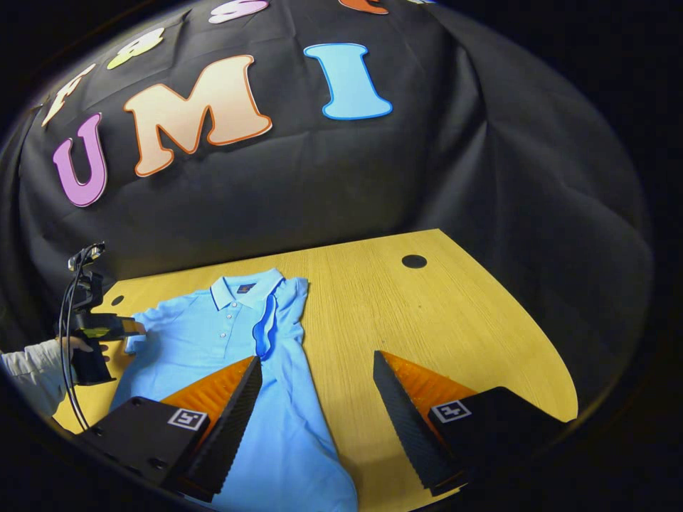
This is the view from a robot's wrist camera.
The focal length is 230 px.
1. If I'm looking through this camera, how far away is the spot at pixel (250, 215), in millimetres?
about 497 millimetres
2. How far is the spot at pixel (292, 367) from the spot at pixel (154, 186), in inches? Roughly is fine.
about 21 inches
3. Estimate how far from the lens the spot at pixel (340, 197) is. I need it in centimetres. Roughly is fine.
about 53 centimetres
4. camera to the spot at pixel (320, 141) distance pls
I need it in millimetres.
about 443 millimetres
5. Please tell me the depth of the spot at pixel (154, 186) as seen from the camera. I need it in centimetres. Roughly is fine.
about 39 centimetres
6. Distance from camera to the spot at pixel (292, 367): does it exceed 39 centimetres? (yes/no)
no
